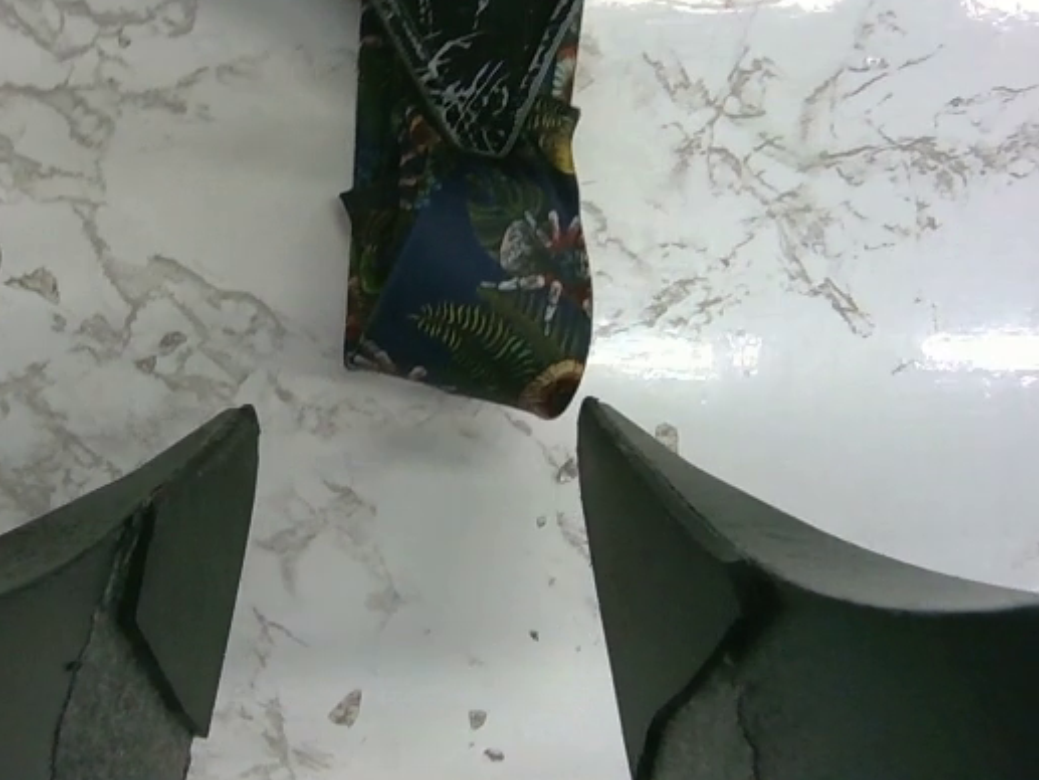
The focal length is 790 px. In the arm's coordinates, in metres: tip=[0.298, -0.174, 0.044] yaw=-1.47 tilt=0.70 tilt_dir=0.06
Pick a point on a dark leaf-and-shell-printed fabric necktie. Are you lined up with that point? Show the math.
Dark leaf-and-shell-printed fabric necktie: pixel (467, 244)
Going straight down, the gripper lands at: (412, 379)
Offset right in the picture ≈ 0.009 m
Offset up in the picture ≈ 0.034 m
Picture right, in the arm's axes = (cos(yaw), sin(yaw)) = (cos(-1.47), sin(-1.47)) = (0.101, -0.995)
Picture up, in the arm's axes = (-sin(yaw), cos(yaw)) = (0.995, 0.101)
Move = offset right × picture right + offset up × picture up = 0.009 × (0.101, -0.995) + 0.034 × (0.995, 0.101) = (0.035, -0.006) m
New position = tip + move = (0.298, -0.174) + (0.035, -0.006) = (0.333, -0.180) m
Distance to move = √(0.035² + (-0.006)²) = 0.036 m
Lined up (within 0.02 m)? 0.036 ≥ 0.02, so no
